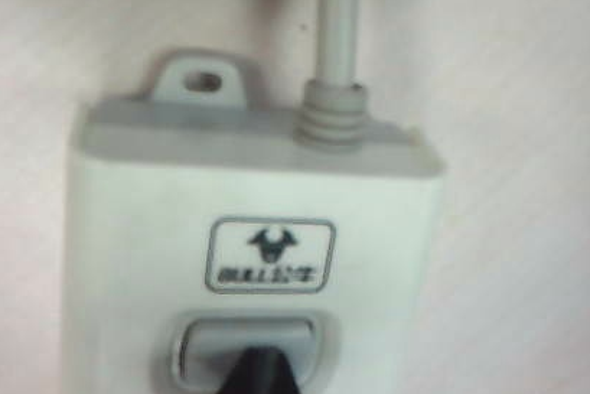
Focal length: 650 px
Lining my fingers up with the whitish button at 212,348 takes a sideways move of 0.8 centimeters left.
